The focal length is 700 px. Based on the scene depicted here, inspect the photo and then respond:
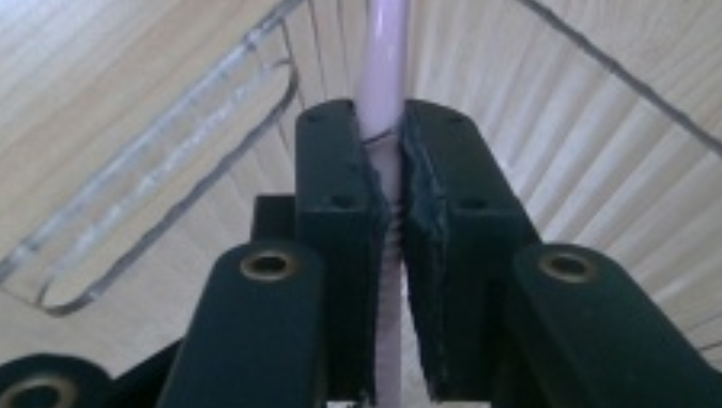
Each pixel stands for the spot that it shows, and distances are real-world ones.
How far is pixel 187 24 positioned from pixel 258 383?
20.2 centimetres

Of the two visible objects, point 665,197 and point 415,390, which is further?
point 665,197

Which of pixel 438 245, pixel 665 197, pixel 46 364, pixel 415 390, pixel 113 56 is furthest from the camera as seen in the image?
pixel 113 56

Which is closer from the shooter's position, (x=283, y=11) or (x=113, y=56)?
(x=283, y=11)

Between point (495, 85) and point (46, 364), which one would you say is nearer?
point (46, 364)

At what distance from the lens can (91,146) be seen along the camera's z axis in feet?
0.735

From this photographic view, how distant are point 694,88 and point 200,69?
163 millimetres

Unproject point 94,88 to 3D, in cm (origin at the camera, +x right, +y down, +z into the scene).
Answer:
(-9.1, -3.9, 23.2)

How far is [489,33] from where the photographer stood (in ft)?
0.773

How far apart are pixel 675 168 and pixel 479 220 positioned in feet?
0.516

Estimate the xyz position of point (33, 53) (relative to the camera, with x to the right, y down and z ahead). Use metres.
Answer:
(-0.115, -0.053, 0.237)

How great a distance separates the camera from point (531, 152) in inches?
8.65

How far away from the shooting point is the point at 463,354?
8.8cm

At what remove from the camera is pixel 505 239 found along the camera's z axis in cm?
8.5

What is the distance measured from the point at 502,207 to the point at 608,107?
0.155 metres

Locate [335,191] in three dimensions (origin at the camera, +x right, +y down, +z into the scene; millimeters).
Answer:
(-3, -2, 88)

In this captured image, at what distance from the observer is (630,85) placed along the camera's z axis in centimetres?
22.5

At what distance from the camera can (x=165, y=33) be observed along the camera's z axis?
23.9 cm

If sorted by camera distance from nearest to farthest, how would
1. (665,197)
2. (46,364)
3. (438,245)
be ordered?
(46,364) < (438,245) < (665,197)

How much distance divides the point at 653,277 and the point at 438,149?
0.436ft

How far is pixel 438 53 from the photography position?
0.765 feet

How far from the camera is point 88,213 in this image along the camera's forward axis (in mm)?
211

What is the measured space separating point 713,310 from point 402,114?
13.6 cm
